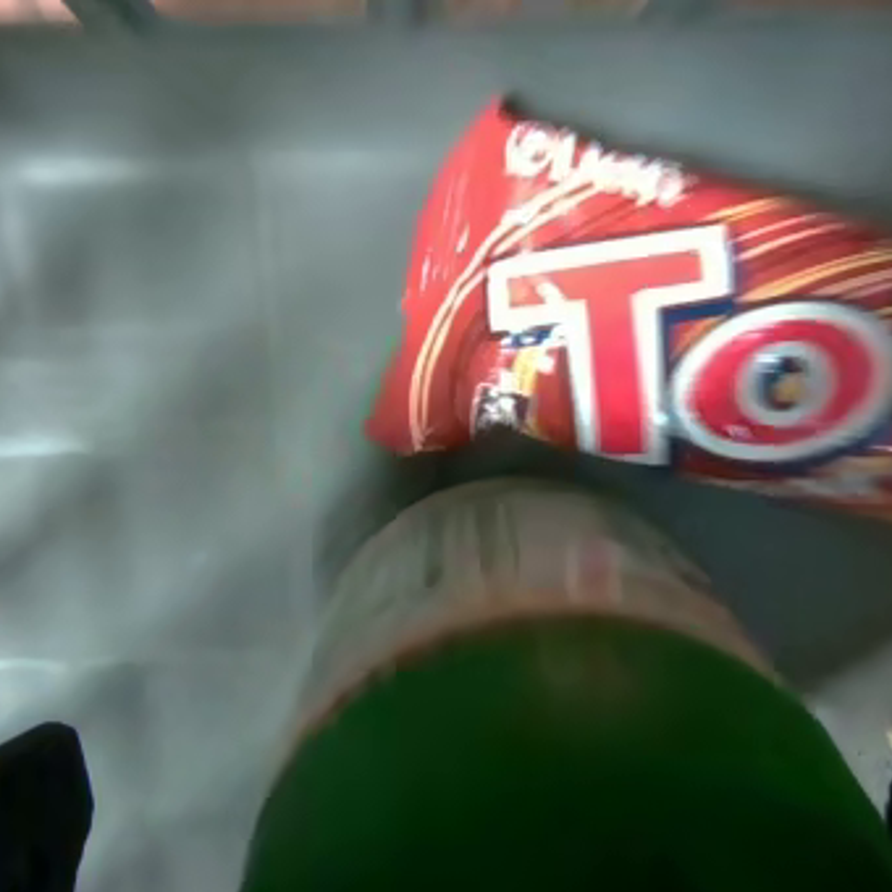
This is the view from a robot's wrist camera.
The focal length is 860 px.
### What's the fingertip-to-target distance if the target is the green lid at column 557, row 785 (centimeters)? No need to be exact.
Roughly 3 centimeters

